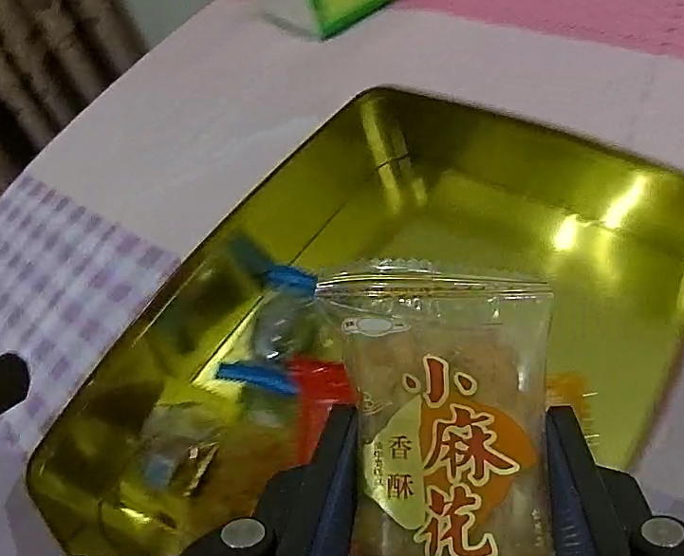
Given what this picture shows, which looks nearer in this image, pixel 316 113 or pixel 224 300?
pixel 224 300

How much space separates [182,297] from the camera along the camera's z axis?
234 millimetres

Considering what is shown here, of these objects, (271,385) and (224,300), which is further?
(224,300)

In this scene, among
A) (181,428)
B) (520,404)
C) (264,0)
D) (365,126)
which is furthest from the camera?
(264,0)

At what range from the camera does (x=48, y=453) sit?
203 millimetres

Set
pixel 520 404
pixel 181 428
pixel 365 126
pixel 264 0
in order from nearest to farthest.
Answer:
pixel 520 404 < pixel 181 428 < pixel 365 126 < pixel 264 0

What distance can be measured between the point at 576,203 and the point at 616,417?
0.319 ft

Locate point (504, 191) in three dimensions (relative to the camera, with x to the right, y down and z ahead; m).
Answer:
(0.075, -0.041, 0.265)

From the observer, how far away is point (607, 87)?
29.3 centimetres

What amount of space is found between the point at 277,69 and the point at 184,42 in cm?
14.2

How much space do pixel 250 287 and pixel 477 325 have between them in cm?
16.0

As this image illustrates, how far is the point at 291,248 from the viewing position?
0.888 feet

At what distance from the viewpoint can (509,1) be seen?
14.75 inches

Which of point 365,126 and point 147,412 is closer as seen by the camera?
point 147,412

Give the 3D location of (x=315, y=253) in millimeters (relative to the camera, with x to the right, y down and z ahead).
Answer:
(-12, -11, 275)

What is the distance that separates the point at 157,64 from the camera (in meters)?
0.470

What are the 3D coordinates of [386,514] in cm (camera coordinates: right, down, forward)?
(0.7, 4.3, 10.0)

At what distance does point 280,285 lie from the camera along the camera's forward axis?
25.4cm

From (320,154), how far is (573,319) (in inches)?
5.15

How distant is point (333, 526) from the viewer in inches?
3.35

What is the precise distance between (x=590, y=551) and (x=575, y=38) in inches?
13.34

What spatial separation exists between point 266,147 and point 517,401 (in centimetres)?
26.8

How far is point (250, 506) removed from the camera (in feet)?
0.623
